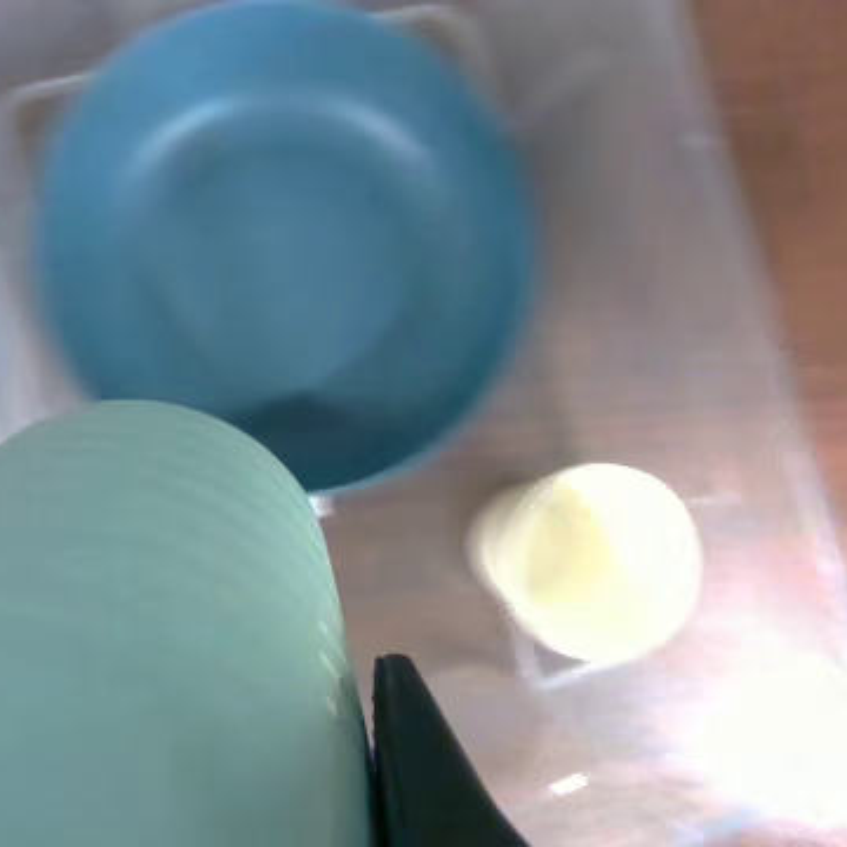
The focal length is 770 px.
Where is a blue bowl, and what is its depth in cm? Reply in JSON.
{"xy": [283, 236], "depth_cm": 36.5}
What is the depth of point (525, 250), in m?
0.324
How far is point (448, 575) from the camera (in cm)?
38.9
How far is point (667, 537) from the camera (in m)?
0.306
